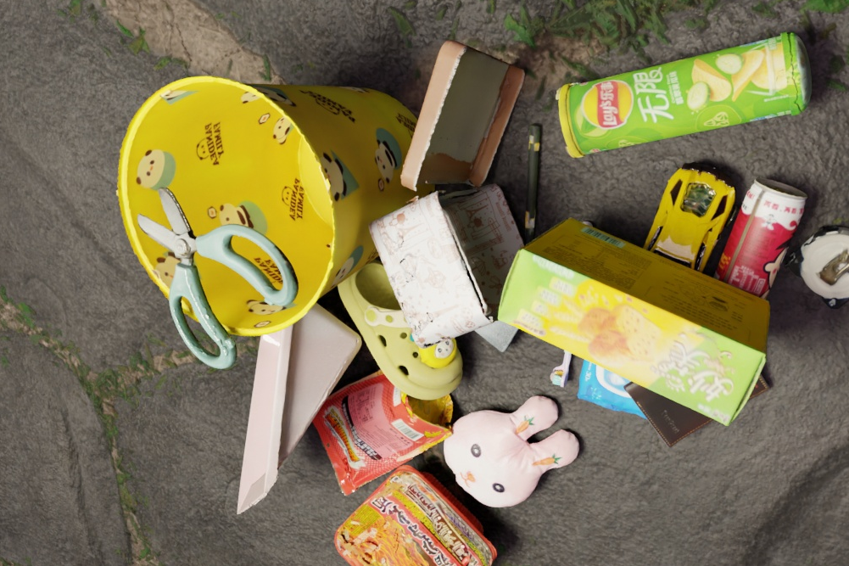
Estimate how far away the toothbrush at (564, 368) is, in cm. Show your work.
Edge pixels: (591, 221), (557, 386)
True size across the view ≈ 18.3 cm
Size in pixels = √((591 - 557)² + (386 - 221)²) = 168 px
Focal length ≈ 780 px
Depth = focal length · true size / size in pixels = 780 · 18.3 / 168 = 85.0 cm
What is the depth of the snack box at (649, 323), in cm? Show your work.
Edge pixels: (514, 256), (762, 371)
True size across the view ≈ 23.9 cm
Size in pixels = √((762 - 514)² + (371 - 256)²) = 273 px
Depth = focal length · true size / size in pixels = 780 · 23.9 / 273 = 68.3 cm
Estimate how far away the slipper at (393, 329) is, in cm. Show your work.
Edge pixels: (344, 279), (453, 391)
True size across the view ≈ 17.7 cm
Size in pixels = √((453 - 344)² + (391 - 279)²) = 156 px
Depth = focal length · true size / size in pixels = 780 · 17.7 / 156 = 88.5 cm
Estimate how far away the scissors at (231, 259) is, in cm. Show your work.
Edge pixels: (160, 187), (285, 307)
True size across the view ≈ 15.2 cm
Size in pixels = √((285 - 160)² + (307 - 187)²) = 173 px
Depth = focal length · true size / size in pixels = 780 · 15.2 / 173 = 68.5 cm
